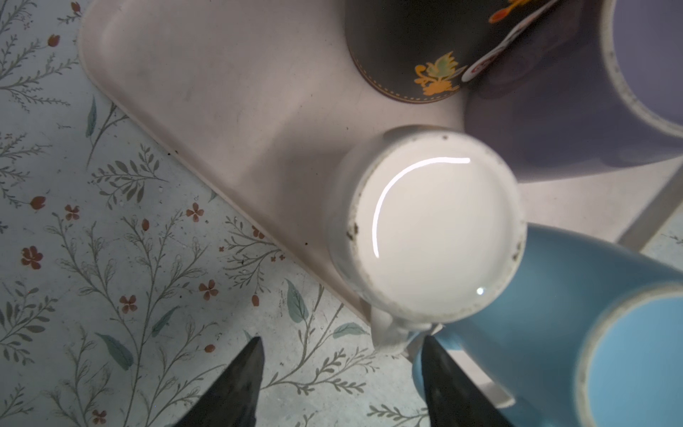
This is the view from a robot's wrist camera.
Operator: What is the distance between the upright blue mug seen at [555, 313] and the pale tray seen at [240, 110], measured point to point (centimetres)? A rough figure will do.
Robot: 20
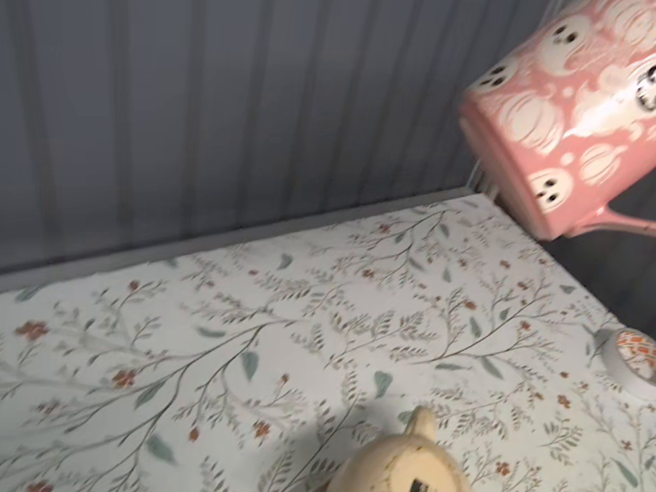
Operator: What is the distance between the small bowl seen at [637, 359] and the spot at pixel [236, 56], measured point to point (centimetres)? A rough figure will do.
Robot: 54
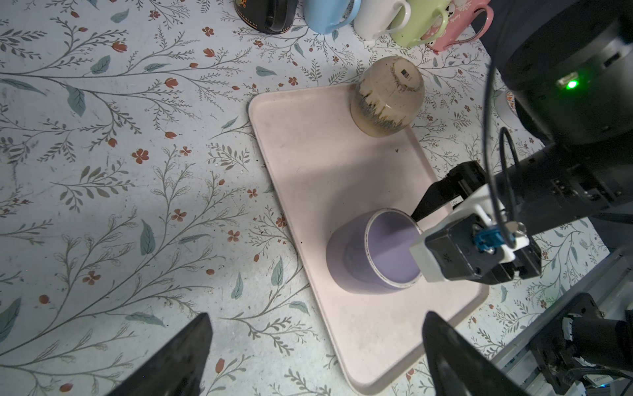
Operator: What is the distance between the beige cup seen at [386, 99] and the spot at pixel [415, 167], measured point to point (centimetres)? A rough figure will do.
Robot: 13
